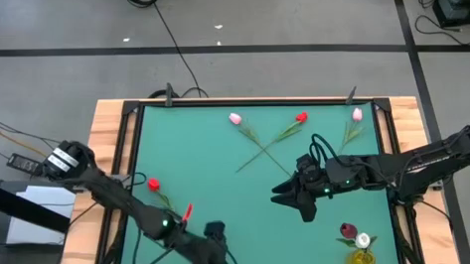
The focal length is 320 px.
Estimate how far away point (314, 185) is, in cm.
73.4
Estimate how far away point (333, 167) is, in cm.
66.7
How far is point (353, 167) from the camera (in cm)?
65.6
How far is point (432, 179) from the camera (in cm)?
83.2
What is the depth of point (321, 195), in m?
0.747
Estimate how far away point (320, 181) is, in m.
0.730
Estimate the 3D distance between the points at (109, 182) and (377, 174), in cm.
58.2
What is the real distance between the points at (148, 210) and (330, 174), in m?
0.426
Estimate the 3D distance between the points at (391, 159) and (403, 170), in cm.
3.4
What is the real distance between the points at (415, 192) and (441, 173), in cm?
10.1
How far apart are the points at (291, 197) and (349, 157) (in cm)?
17.1
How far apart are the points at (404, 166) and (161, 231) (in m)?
0.566
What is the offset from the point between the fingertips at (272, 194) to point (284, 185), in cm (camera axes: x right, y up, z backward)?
3.1, 2.2, -0.8
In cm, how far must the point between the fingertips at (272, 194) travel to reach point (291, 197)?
6.1
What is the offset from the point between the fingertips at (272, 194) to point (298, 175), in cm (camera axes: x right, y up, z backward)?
6.5, 4.7, -0.1
